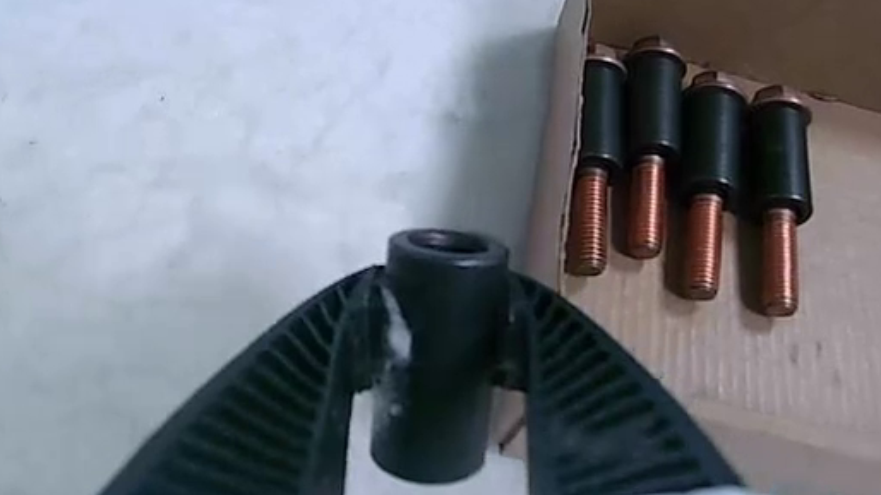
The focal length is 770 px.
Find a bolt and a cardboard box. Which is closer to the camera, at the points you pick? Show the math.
Bolt: pixel (657, 67), depth ~ 24.4 cm
Cardboard box: pixel (866, 408), depth ~ 20.8 cm
Compare the depths: 20.8 < 24.4
Closer to the camera: cardboard box
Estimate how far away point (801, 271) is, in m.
0.230
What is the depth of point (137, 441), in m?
0.175
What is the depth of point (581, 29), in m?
0.212
